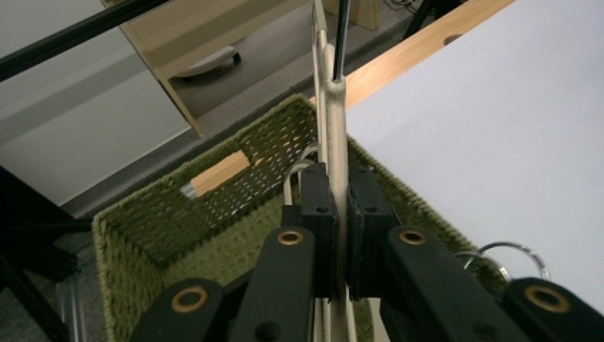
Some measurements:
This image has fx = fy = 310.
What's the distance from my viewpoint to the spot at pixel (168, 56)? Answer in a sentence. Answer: It's 128.1 centimeters away.
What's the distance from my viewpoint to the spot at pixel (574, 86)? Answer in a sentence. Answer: It's 41.8 centimeters away.
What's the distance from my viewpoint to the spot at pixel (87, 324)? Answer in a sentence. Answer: It's 110.7 centimeters away.
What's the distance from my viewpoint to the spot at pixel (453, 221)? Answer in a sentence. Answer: It's 34.4 centimeters away.
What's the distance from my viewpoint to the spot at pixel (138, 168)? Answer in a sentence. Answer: It's 144.3 centimeters away.
